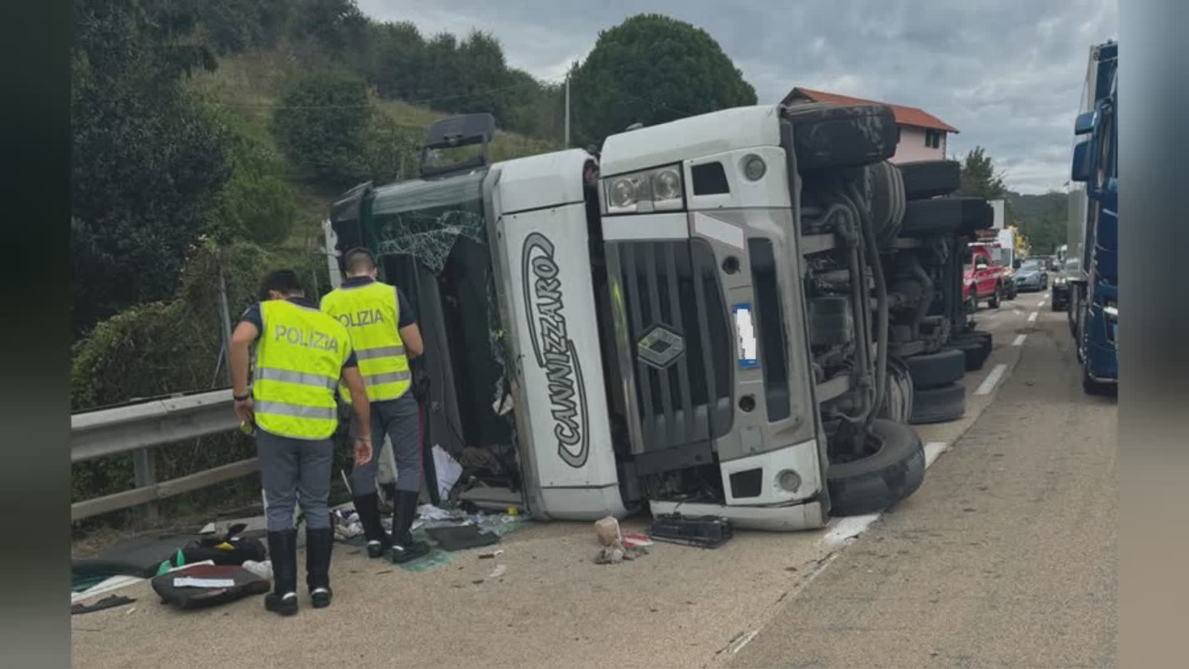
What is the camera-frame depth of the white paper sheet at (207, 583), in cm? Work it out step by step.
Opposite edges: (172, 581), (235, 583)
Physical size parallel to the image plane: about 29.5 cm
Apparent size = sqrt((235 - 172)^2 + (583 - 581)^2) = 63 px
Focal length: about 920 px
Distance from the camera = focal length * physical size / apparent size = 920 * 29.5 / 63 = 430.8 cm
